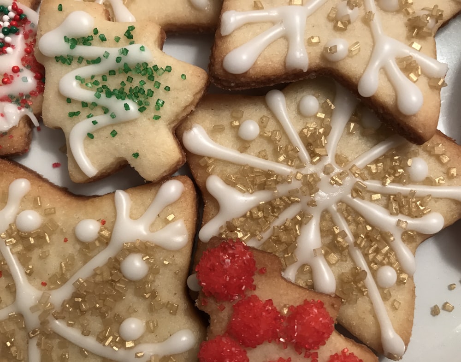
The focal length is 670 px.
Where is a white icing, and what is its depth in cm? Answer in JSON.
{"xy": [85, 95], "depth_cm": 19.2}
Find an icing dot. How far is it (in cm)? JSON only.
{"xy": [134, 267], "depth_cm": 19.2}
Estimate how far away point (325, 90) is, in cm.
20.2
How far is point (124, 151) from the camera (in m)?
0.193
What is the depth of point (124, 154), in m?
0.194
